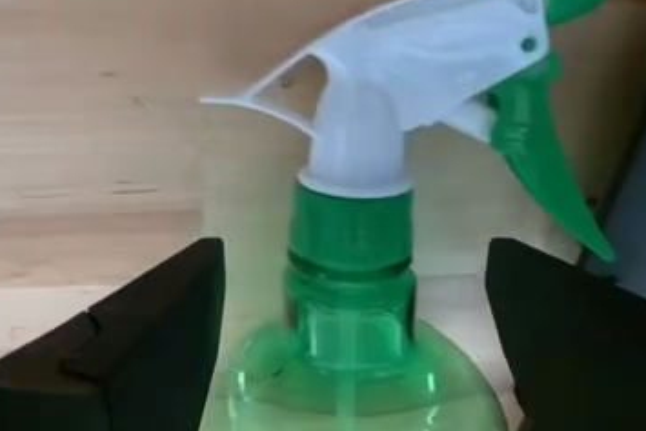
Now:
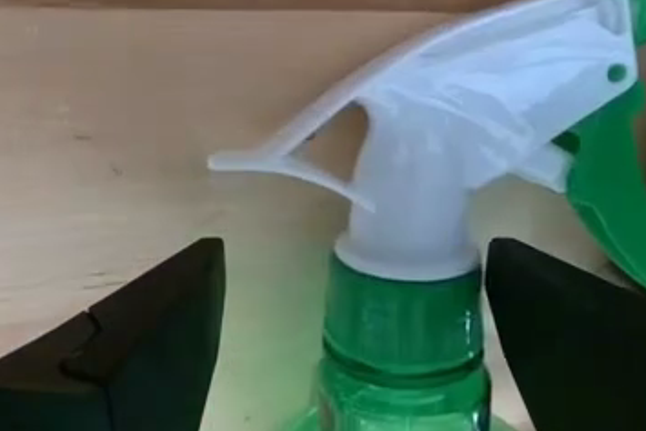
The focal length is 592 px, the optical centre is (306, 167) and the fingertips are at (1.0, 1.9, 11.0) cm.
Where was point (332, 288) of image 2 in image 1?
[295, 206]
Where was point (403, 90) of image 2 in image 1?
[349, 49]
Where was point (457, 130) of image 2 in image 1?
[394, 84]
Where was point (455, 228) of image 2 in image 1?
[394, 160]
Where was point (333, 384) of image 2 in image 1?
[297, 284]
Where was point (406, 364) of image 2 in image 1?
[352, 264]
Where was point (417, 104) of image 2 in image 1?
[361, 62]
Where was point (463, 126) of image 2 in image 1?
[398, 81]
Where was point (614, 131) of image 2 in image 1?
[531, 94]
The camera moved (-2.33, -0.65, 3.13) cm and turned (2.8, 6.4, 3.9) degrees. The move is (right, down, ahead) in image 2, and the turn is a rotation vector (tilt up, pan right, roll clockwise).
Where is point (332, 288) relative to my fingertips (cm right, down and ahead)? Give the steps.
In image 1: (295, 206)
Lens distortion: small
Without the rotation = (295, 206) rotated by (-2.8, -6.4, -3.9) degrees = (232, 239)
Shift in x = 232 - 332 = -100 px
Pixels from centre = 232 - 306 = -74 px
Depth = (focal length * move right - pixels from centre * move ahead) / shift = (592 * (-2.33) - (-74) * 3.13) / (-100) = (-1379.36 - (-231.62)) / (-100) = -1147.74 / (-100) = 11.5 cm
Right of the camera = (x - centre x) * depth / focal length = (332 - 306) * 11.5 / 592 = 0.5 cm
Down from the camera = (y - centre y) * depth / focal length = (288 - 167) * 11.5 / 592 = 2.4 cm
From the fingertips = (right, down, depth) - fingertips = (0.5, 2.4, 11.5) - (1.0, 1.9, 11.0) = (-0.5, 0.5, 0.5) cm
Between the fingers? yes
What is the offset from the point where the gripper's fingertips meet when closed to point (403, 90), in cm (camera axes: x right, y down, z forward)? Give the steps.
In image 1: (349, 49)
Lens distortion: small
Without the rotation = (349, 49) rotated by (-2.8, -6.4, -3.9) degrees = (276, 79)
Shift in x = 276 - 403 = -127 px
Pixels from centre = 276 - 306 = -30 px
Depth = (focal length * move right - pixels from centre * move ahead) / shift = (592 * (-2.33) - (-30) * 3.13) / (-127) = (-1379.36 - (-93.9)) / (-127) = -1285.46 / (-127) = 10.1 cm
Right of the camera = (x - centre x) * depth / focal length = (403 - 306) * 10.1 / 592 = 1.7 cm
Down from the camera = (y - centre y) * depth / focal length = (90 - 167) * 10.1 / 592 = -1.3 cm
From the fingertips = (right, down, depth) - fingertips = (1.7, -1.3, 10.1) - (1.0, 1.9, 11.0) = (0.7, -3.2, -0.9) cm
Between the fingers? no
